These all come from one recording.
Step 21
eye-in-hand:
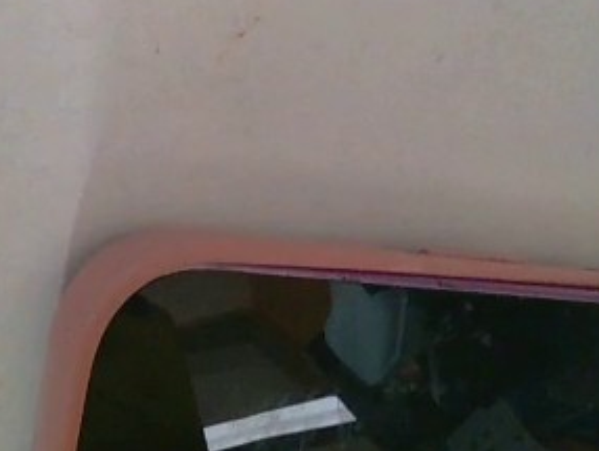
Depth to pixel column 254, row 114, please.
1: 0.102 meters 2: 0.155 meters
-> 1
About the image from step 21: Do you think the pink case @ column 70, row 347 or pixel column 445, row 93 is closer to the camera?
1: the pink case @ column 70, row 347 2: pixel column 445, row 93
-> 1
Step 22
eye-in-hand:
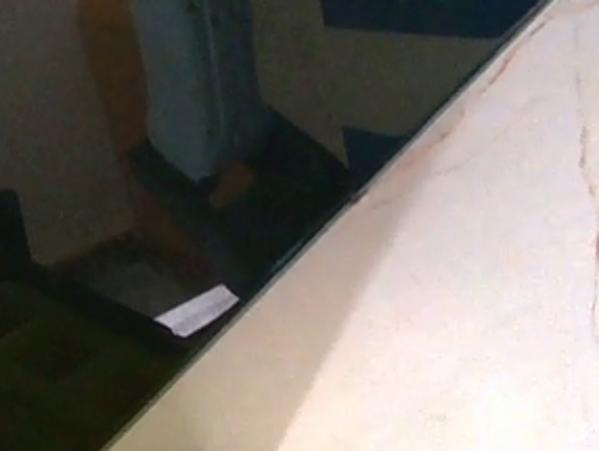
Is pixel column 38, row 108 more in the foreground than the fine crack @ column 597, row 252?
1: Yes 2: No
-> 1
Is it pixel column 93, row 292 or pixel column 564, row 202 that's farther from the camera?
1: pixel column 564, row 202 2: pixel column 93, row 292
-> 1
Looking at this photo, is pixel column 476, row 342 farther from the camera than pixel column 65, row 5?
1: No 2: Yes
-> 2
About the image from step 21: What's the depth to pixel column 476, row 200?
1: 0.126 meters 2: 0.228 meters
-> 1
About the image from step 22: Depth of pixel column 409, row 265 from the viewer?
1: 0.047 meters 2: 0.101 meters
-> 2
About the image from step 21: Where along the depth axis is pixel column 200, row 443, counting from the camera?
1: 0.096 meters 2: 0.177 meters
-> 1
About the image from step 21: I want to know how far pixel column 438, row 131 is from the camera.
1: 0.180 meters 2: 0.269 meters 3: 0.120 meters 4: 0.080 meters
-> 3
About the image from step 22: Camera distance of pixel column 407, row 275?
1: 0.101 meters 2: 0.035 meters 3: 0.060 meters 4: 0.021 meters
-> 1
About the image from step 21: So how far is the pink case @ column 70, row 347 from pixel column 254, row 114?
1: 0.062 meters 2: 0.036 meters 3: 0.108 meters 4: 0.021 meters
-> 2
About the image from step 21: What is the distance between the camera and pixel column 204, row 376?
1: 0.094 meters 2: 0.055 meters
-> 1
